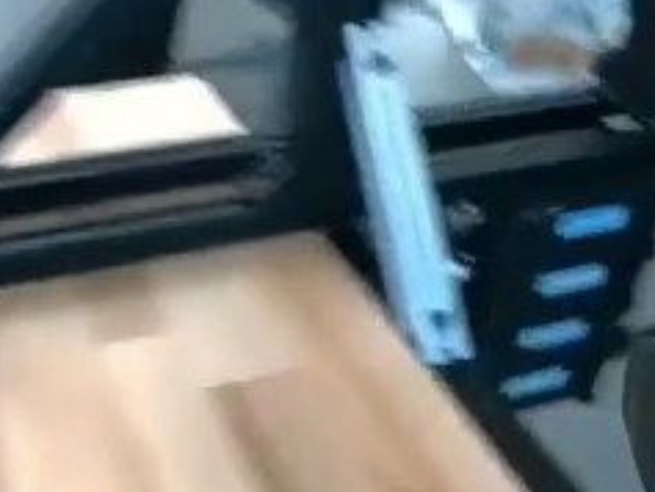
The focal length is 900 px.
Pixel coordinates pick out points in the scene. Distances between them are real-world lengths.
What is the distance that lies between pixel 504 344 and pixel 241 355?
0.763 feet

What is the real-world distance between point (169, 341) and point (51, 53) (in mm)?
135

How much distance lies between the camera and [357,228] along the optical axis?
481 mm

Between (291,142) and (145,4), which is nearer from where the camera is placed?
(145,4)

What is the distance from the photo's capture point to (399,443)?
0.365m

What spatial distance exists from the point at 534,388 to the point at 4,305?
0.358 metres

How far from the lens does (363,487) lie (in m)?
0.344

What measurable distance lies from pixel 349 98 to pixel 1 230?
0.179 metres

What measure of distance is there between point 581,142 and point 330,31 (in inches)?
7.86

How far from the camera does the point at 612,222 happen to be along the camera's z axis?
0.563 metres

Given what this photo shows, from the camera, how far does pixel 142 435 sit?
0.349 metres

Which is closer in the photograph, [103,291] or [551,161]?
[103,291]

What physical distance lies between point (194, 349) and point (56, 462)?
0.278ft

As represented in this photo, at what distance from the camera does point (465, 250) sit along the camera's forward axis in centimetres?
52.9

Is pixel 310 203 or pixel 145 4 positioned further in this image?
pixel 310 203

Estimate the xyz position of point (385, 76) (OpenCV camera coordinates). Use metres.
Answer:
(0.025, -0.078, 0.419)

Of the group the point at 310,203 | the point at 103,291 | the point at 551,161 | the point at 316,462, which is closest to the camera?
the point at 316,462

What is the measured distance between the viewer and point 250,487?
33.7 centimetres

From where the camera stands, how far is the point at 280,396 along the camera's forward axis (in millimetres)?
377

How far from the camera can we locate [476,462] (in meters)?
0.362

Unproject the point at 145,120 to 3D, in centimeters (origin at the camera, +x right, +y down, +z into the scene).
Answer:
(-11.0, -7.6, 52.9)

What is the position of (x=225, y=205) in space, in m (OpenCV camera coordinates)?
(-0.053, -0.021, 0.456)

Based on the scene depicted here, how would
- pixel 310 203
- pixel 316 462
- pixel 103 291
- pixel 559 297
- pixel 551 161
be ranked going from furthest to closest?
pixel 559 297 > pixel 551 161 > pixel 310 203 > pixel 103 291 > pixel 316 462
